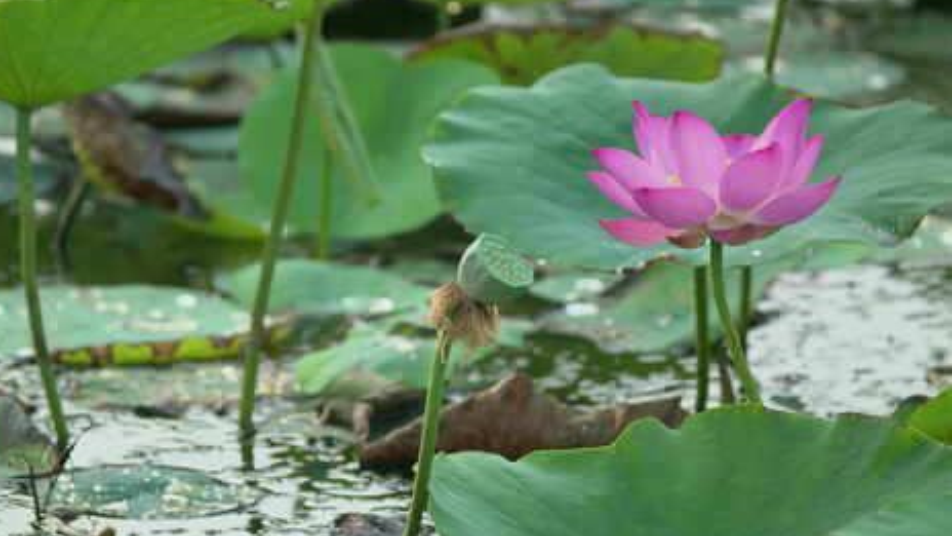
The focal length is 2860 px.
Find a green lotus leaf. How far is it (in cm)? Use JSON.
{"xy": [91, 323], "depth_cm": 307.2}
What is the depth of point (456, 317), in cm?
225.3
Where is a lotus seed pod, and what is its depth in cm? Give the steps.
Location: (493, 272)
Edges: (460, 259), (532, 282)
Span in the image = √((532 - 460)² + (282 - 259)²) = 76 px
Physical span ≈ 5.9 cm
Depth = focal length × physical span / span in the image = 2860 × 5.9 / 76 = 222.0 cm
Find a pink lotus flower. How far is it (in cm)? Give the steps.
Location: (710, 179)
Edges: (600, 189), (838, 177)
Span in the image = √((838 - 600)² + (189 - 177)²) = 238 px
Physical span ≈ 19.0 cm
Depth = focal length × physical span / span in the image = 2860 × 19.0 / 238 = 228.3 cm
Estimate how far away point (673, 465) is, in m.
2.236
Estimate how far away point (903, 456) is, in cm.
220.8
